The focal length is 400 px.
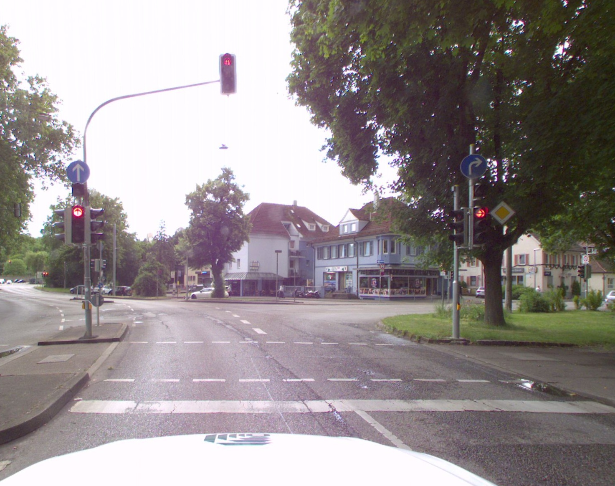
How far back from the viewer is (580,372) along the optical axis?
779 centimetres

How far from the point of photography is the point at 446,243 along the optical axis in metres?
15.3

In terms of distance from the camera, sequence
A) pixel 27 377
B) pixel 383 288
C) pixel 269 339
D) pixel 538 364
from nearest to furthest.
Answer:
pixel 27 377, pixel 538 364, pixel 269 339, pixel 383 288

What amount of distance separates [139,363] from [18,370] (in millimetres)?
2064

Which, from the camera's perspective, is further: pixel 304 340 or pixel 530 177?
pixel 530 177

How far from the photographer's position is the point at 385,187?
1813 centimetres

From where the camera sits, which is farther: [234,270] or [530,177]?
[234,270]

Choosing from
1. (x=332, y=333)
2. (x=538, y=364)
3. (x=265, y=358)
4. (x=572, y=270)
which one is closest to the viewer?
(x=265, y=358)

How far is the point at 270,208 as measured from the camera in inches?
2515

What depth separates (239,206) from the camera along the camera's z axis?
3481 centimetres

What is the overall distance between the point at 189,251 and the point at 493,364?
1263 inches

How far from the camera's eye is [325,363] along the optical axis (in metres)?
7.63

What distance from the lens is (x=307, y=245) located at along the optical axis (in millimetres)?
62619

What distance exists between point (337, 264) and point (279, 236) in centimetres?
1069

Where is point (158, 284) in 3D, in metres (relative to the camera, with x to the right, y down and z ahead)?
(-15.05, 4.02, 38.33)

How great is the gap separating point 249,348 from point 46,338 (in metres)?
6.30

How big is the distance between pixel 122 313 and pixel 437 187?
1514 centimetres

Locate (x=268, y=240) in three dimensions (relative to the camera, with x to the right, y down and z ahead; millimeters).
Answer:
(-5949, -351, 58193)

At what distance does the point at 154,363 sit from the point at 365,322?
1153 cm

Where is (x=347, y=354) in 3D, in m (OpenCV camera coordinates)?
(0.80, 2.38, 8.88)

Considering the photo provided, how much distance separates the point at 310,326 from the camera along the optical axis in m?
14.6

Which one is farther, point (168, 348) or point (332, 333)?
point (332, 333)

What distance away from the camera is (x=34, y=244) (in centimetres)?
4771
